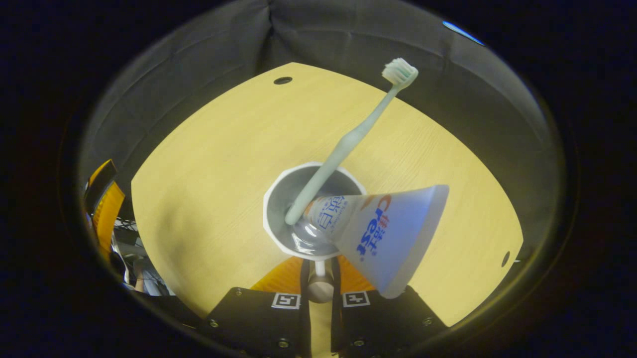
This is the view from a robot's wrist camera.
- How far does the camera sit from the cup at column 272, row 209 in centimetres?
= 12.5
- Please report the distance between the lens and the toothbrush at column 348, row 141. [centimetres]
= 10.0
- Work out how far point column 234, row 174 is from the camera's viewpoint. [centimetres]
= 28.3
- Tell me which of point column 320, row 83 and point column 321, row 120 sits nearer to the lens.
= point column 321, row 120
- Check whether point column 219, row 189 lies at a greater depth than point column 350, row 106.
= No.
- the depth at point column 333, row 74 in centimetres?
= 41.1
